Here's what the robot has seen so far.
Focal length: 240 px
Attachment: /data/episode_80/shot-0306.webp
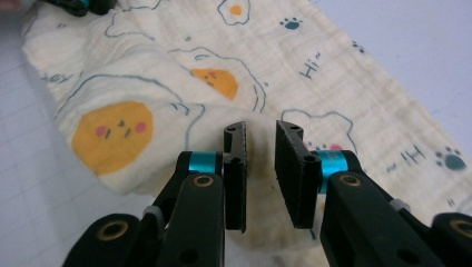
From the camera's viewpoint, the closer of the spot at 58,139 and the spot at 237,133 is the spot at 237,133.
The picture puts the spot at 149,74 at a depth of 150 mm.
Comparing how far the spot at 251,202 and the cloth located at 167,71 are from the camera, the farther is the cloth located at 167,71.
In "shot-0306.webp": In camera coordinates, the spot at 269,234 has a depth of 113 mm.
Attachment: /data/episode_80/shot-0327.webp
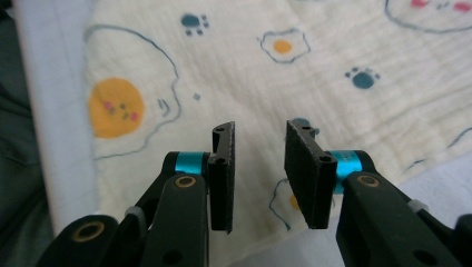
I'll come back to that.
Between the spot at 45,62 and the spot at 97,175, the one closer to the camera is the spot at 97,175.
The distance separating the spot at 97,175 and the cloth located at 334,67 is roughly 143 mm.
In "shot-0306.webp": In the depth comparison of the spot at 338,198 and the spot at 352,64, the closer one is the spot at 338,198.
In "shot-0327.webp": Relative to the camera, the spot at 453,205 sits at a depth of 105 mm.
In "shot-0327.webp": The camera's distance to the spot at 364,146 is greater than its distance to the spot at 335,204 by 25 mm.
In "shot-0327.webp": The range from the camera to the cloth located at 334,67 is 135 mm.
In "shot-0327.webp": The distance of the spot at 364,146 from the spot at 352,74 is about 42 mm.
